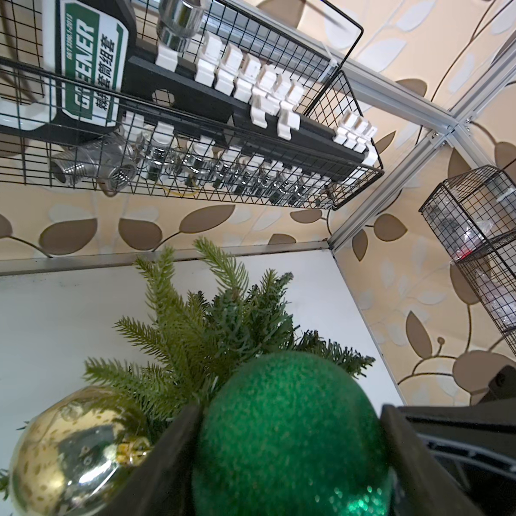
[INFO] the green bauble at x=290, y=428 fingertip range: 1 in.
